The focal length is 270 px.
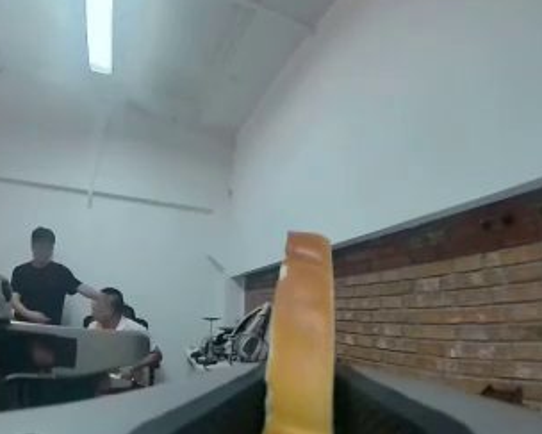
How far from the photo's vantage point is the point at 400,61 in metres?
1.001

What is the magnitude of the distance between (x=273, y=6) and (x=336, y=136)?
3.894 feet

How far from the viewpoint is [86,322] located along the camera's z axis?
191.6 centimetres

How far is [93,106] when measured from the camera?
8.537 ft

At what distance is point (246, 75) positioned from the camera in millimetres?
2392

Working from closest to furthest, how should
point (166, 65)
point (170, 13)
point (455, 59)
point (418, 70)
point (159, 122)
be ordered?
point (455, 59) < point (418, 70) < point (170, 13) < point (166, 65) < point (159, 122)

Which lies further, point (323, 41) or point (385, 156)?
point (323, 41)

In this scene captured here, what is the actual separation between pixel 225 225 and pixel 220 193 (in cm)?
36.1

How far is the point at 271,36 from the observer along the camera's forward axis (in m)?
1.969

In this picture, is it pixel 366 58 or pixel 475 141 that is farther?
pixel 366 58

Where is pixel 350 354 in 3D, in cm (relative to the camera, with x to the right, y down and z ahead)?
(37.8, 68.0, 119.1)

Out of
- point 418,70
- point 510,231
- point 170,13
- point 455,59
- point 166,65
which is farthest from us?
point 166,65

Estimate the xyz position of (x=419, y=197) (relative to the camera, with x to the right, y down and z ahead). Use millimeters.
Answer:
(509, -74, 841)

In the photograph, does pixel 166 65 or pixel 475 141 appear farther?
pixel 166 65

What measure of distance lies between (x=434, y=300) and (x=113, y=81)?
3.135m

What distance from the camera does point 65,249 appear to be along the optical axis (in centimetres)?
217.0

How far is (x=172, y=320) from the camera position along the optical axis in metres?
2.370

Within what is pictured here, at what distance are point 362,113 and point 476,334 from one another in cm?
104.8

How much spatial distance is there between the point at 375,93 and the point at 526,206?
803mm

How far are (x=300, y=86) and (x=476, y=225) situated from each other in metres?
1.565

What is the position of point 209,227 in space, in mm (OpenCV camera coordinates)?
(-638, 107, 2806)

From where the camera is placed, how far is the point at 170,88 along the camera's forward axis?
8.384ft

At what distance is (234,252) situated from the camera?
258.6 centimetres
